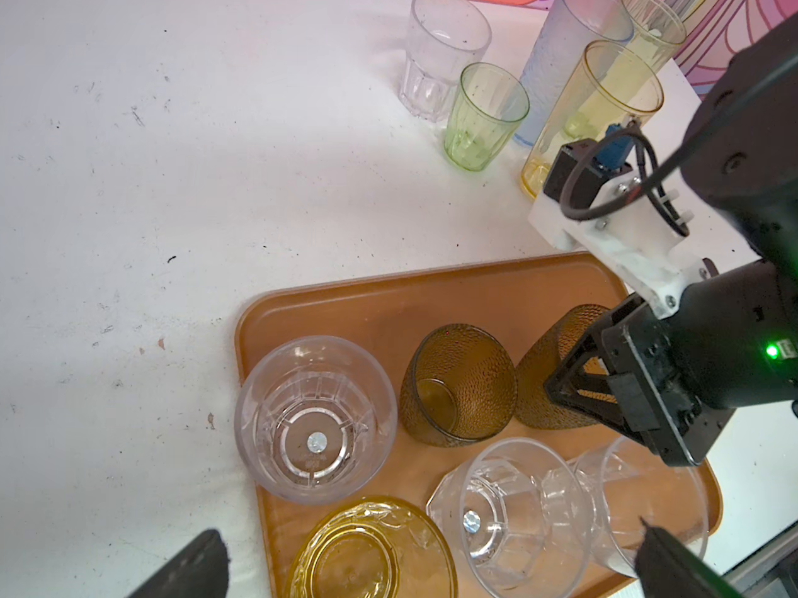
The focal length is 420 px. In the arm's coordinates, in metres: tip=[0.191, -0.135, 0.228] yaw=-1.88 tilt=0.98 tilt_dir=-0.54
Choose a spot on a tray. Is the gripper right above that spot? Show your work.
Tray: pixel (510, 297)
Where the gripper would land: (320, 555)
Gap right in the image ≈ 0.157 m
Gap up in the image ≈ 0.205 m
Image right, in the arm's axes = (cos(yaw), sin(yaw)) = (cos(-1.88), sin(-1.88)) = (-0.304, -0.953)
Image up, in the arm's axes = (-sin(yaw), cos(yaw)) = (0.953, -0.304)
Move = gap right · image right + gap up · image up = 0.157 · (-0.304, -0.953) + 0.205 · (0.953, -0.304) = (0.148, -0.212) m
New position = tip + move = (0.191, -0.135) + (0.148, -0.212) = (0.339, -0.347) m
Distance to move = √(0.148² + (-0.212)²) = 0.259 m
Lined up (within 0.02 m)? 0.259 ≥ 0.02, so no
